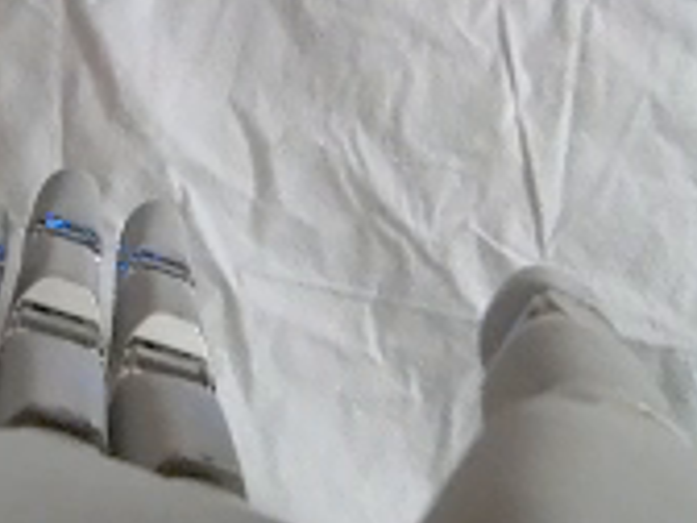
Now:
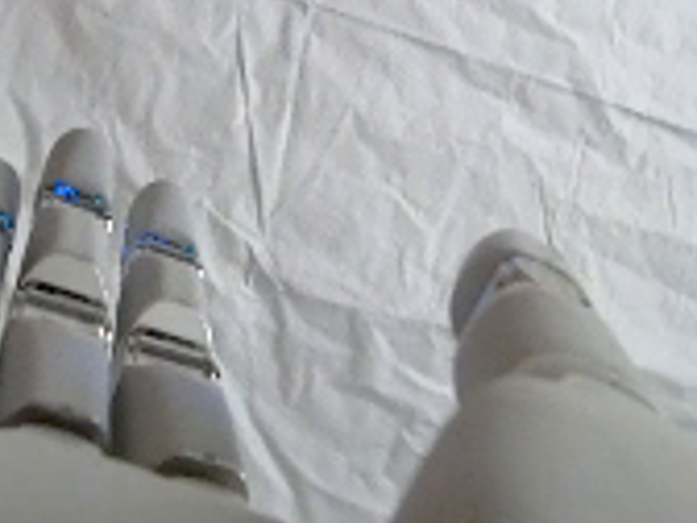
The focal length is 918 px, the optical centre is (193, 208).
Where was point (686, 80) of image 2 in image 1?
out of view
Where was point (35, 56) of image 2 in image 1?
[258, 59]
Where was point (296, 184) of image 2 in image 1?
[583, 194]
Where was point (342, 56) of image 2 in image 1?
[632, 30]
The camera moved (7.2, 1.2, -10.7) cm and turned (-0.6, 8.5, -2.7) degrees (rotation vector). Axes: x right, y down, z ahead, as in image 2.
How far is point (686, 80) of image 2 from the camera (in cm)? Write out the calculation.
In image 1: out of view, so can't triangulate
Depth ≈ 77.9 cm
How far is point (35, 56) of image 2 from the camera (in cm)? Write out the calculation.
In image 1: (258, 59)
Lens distortion: small, but non-square pixels can throw off triangulation
Depth ≈ 64.1 cm
